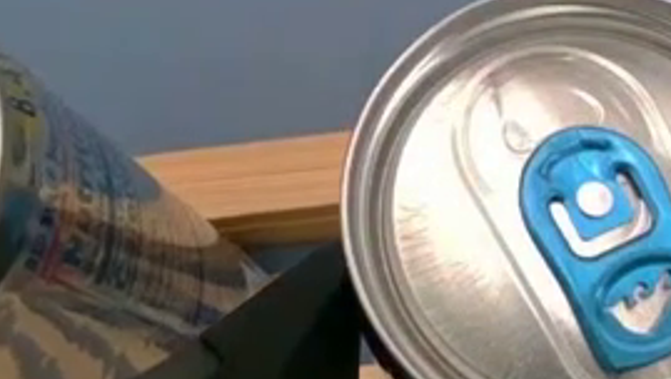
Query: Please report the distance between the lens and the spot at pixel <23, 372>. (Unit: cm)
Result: The camera is 10.9 cm from the spot at pixel <23, 372>.
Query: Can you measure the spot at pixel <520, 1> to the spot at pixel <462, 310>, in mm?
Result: ~34 mm
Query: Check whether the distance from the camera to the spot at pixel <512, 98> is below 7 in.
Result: yes
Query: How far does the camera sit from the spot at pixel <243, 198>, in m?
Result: 0.209 m or so.
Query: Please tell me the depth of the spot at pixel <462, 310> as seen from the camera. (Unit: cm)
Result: Roughly 8.1 cm.
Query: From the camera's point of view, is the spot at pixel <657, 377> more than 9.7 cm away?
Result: no
